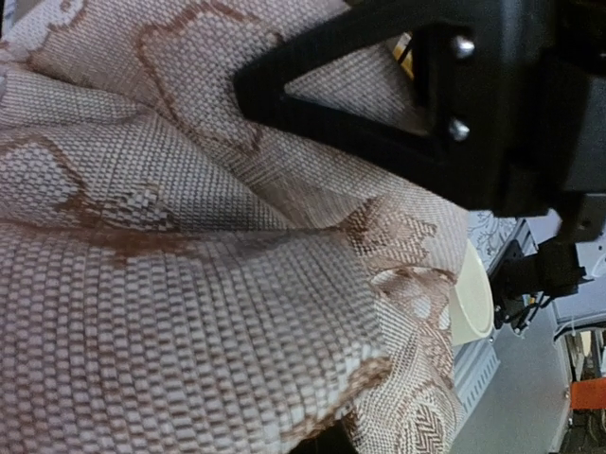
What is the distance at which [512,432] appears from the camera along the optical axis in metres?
0.369

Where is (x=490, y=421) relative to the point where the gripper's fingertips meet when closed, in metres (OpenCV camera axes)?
(0.273, 0.233, 0.252)

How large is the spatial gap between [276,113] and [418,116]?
0.042m

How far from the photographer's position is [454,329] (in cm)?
28.7

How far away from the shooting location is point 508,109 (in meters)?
0.060

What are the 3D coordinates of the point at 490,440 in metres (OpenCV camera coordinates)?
(0.276, 0.315, 0.337)

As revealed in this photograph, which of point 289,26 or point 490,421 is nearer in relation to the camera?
point 289,26

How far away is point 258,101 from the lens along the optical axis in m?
0.088

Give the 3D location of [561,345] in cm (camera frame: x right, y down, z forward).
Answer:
(62.3, 29.4, 55.8)

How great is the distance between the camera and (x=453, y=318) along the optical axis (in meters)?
0.282

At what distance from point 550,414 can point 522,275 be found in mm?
385

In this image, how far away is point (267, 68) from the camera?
0.259 ft

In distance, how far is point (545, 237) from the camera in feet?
1.900

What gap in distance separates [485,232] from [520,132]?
0.474 metres

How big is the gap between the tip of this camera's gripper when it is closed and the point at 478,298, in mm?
302

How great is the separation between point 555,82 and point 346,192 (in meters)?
0.074

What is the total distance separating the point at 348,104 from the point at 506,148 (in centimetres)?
4.4

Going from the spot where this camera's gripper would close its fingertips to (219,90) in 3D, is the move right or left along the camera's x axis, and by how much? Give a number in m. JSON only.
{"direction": "left", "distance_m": 0.025}

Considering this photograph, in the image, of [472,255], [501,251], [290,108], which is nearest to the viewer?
[290,108]

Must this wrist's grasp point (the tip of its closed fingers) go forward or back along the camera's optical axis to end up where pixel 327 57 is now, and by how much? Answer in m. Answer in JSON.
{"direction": "back", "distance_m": 0.022}

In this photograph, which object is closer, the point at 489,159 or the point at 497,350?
the point at 489,159

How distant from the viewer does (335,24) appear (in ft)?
0.221

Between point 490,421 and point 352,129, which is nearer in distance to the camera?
point 352,129

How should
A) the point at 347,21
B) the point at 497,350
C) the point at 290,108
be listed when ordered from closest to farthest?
the point at 347,21, the point at 290,108, the point at 497,350

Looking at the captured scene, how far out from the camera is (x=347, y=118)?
0.084 metres

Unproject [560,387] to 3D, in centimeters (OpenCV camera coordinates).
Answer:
(60.3, 38.2, 51.1)
